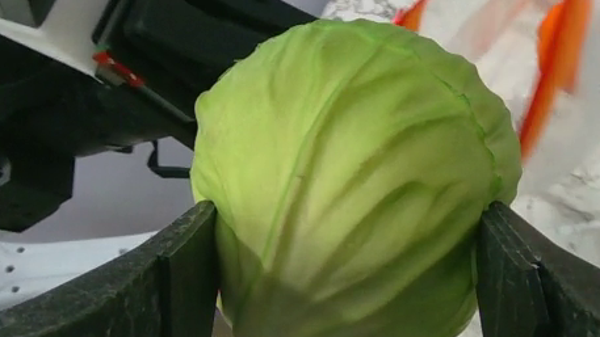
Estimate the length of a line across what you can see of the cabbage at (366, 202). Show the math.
Actual size ≈ 7.0 cm
Opposite edges: (212, 202), (508, 202)
Size in pixels = 508 - 212 = 296 px
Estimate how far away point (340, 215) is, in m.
0.122
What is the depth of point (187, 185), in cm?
80.6
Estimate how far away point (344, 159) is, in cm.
12.2
